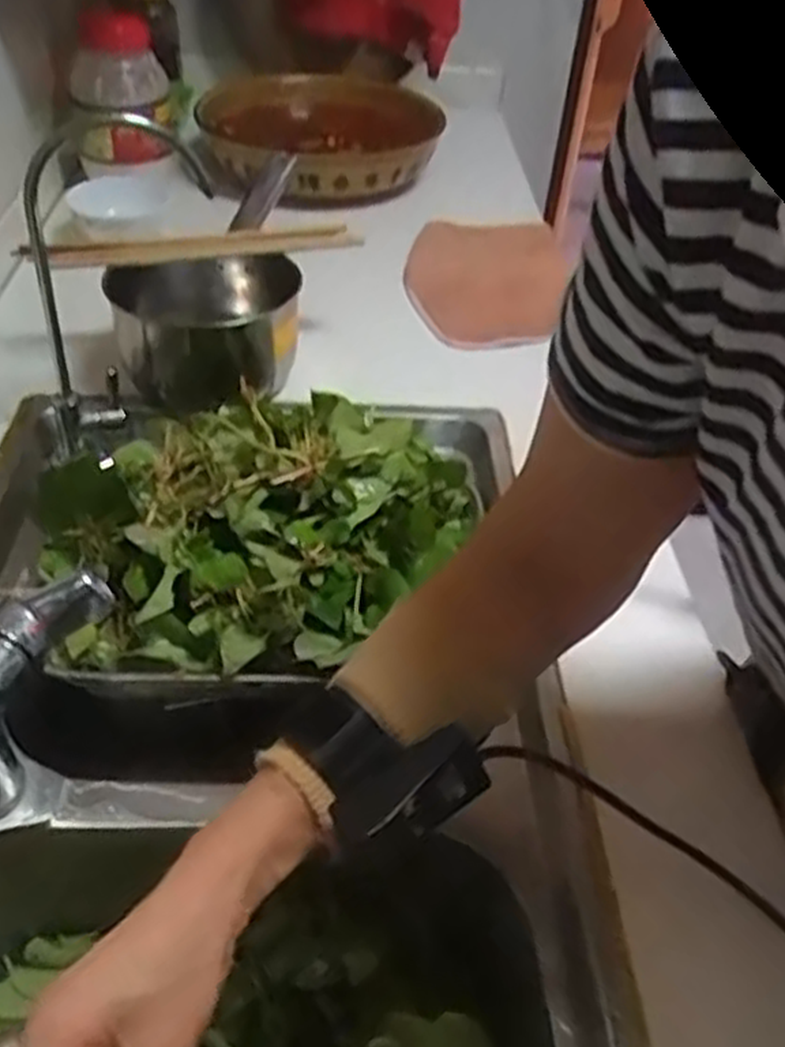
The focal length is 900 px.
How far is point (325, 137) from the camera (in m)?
1.101
